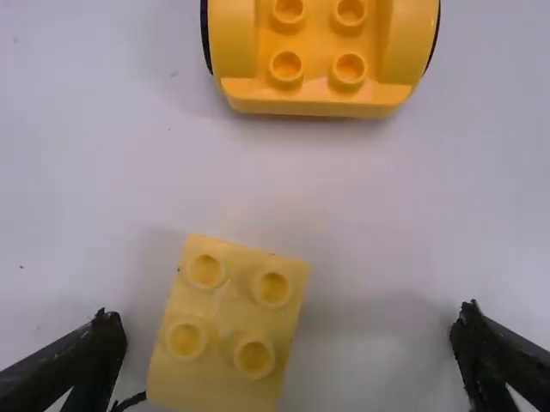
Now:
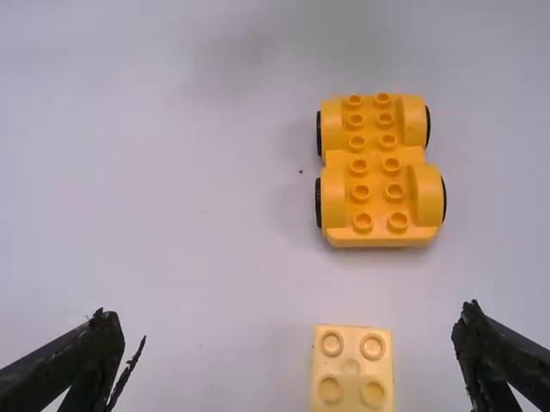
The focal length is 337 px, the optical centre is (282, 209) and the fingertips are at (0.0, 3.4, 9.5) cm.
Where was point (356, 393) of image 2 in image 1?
[228, 352]
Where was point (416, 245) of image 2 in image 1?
[372, 115]
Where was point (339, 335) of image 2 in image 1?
[219, 262]
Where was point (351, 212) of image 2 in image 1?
[266, 48]
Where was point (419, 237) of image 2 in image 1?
[380, 103]
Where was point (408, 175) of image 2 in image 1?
out of view
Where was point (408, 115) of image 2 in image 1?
out of view
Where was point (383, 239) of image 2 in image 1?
[318, 104]
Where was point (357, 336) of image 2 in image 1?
[247, 267]
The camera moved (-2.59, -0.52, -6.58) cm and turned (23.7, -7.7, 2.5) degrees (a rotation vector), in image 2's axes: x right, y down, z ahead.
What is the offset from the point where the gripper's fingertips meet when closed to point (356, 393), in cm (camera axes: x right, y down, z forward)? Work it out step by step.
Match in image 1: (228, 352)
Lens distortion: small
With the camera's turn undone = (228, 352) rotated by (-23.7, 7.7, -2.5) degrees = (276, 565)
Parallax in y = 565 - 393 = 172 px
Pixels from centre = 565 - 209 = 356 px
Depth = (focal length * move down - pixels from centre * move ahead) / parallax = (337 * (-0.52) - 356 * (-6.58)) / 172 = (-175.24 - (-2342.48)) / 172 = 2167.24 / 172 = 12.6 cm
Right of the camera = (x - centre x) * depth / focal length = (356 - 282) * 12.6 / 337 = 2.8 cm
Down from the camera = (y - centre y) * depth / focal length = (393 - 209) * 12.6 / 337 = 6.9 cm
Offset = (right, down, depth) - fingertips = (2.8, 6.9, 12.6) - (0.0, 3.4, 9.5) = (2.8, 3.5, 3.1) cm
Between the fingers? no
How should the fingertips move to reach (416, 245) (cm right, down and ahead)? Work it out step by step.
Match in image 1: (372, 115)
Lens distortion: small
With the camera's turn undone = (372, 115) rotated by (-23.7, 7.7, -2.5) degrees = (418, 251)
Parallax in y = 251 - 245 = 6 px, too small to triangulate
Depth: about 15.9 cm
Right of the camera = (x - centre x) * depth / focal length = (416 - 282) * 15.9 / 337 = 6.3 cm
Down from the camera = (y - centre y) * depth / focal length = (245 - 209) * 15.9 / 337 = 1.7 cm
Offset = (right, down, depth) - fingertips = (6.3, 1.7, 15.9) - (0.0, 3.4, 9.5) = (6.3, -1.7, 6.4) cm
Between the fingers? no
